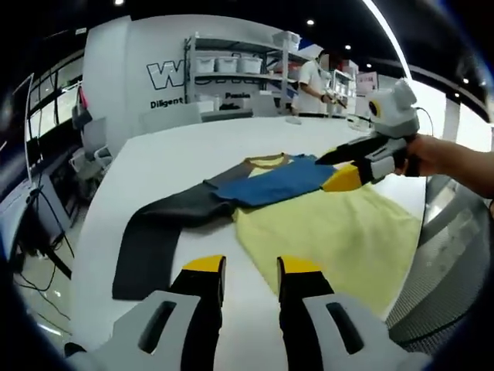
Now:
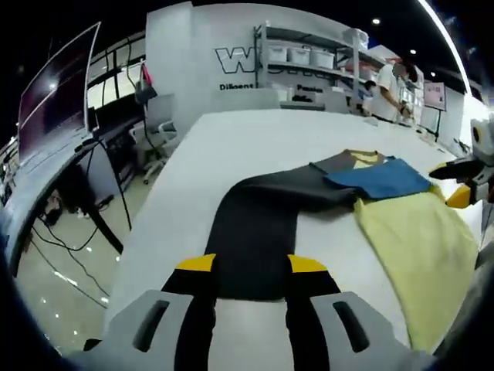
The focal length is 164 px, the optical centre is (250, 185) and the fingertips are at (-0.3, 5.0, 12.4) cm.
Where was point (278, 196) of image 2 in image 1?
[164, 219]
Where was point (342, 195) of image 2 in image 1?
[211, 210]
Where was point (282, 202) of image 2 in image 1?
[167, 223]
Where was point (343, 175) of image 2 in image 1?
[234, 186]
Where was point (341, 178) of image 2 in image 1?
[230, 191]
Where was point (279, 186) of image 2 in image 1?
[167, 209]
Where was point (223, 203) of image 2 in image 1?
[126, 233]
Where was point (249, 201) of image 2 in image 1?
[144, 227]
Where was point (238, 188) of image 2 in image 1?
[136, 217]
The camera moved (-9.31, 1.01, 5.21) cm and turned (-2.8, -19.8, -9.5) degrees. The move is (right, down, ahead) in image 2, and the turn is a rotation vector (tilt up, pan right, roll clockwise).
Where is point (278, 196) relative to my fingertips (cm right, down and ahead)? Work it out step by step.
Same point in image 1: (164, 219)
Lens distortion: too large to triangulate
Depth ≈ 21.3 cm
Right of the camera = (x - centre x) × depth / focal length = (278 - 250) × 21.3 / 164 = 3.6 cm
Down from the camera = (y - centre y) × depth / focal length = (196 - 185) × 21.3 / 164 = 1.4 cm
From the fingertips = (right, down, depth) - fingertips = (3.6, 1.4, 21.3) - (-0.3, 5.0, 12.4) = (3.9, -3.6, 8.9) cm
Between the fingers? no
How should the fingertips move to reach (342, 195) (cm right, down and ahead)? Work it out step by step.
Same point in image 1: (211, 210)
Lens distortion: too large to triangulate
Depth ≈ 18.7 cm
Right of the camera ≈ 11.7 cm
Down from the camera ≈ 1.2 cm
From the fingertips = (right, down, depth) - fingertips = (11.7, 1.2, 18.7) - (-0.3, 5.0, 12.4) = (12.0, -3.8, 6.3) cm
Between the fingers? no
